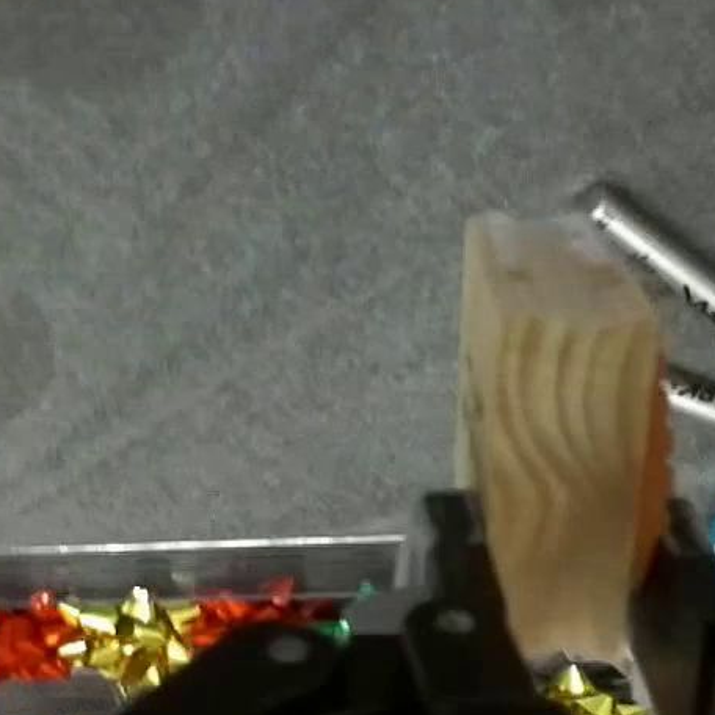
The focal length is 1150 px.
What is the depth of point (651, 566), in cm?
16.3
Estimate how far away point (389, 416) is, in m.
0.476
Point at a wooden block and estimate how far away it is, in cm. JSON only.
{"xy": [562, 430], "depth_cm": 15.4}
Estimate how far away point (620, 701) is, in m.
0.583
